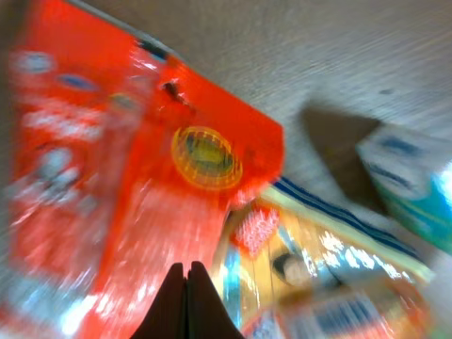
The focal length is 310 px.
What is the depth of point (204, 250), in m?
0.142
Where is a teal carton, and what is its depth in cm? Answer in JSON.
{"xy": [428, 172], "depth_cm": 14.9}
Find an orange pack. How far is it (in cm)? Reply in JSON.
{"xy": [148, 152], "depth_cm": 12.5}
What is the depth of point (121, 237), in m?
0.127
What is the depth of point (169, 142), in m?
0.129
